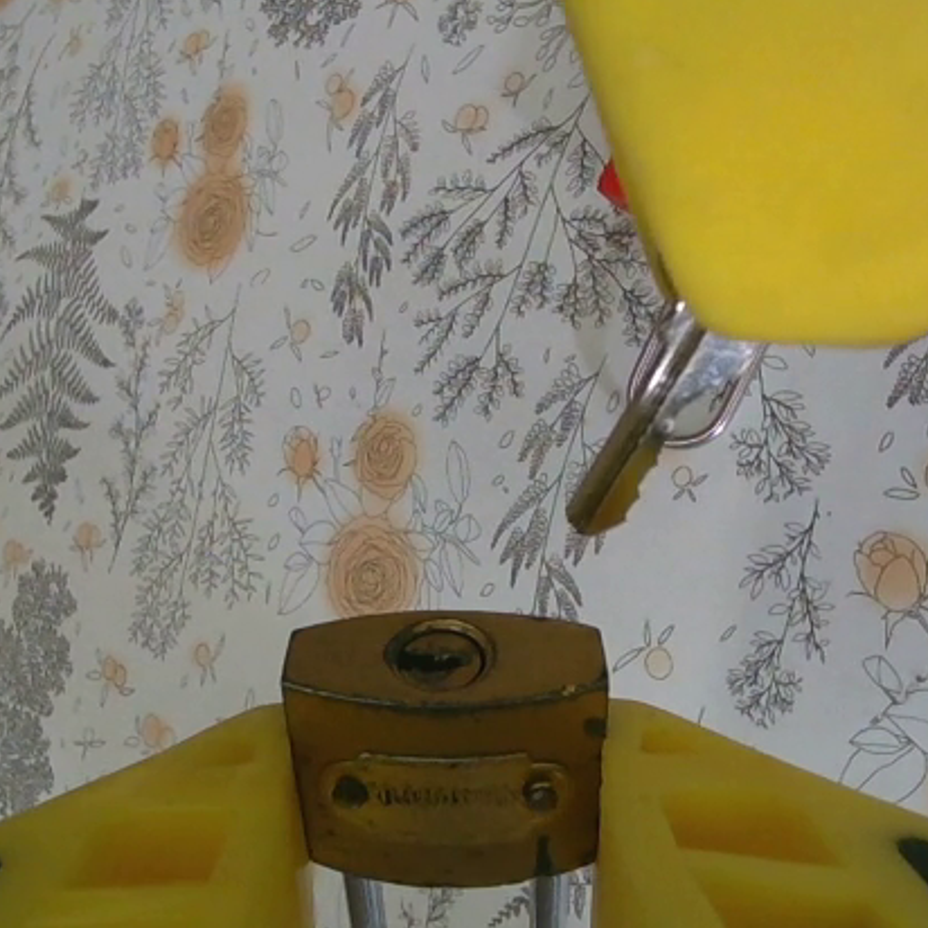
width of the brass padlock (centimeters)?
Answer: 2.8 centimeters
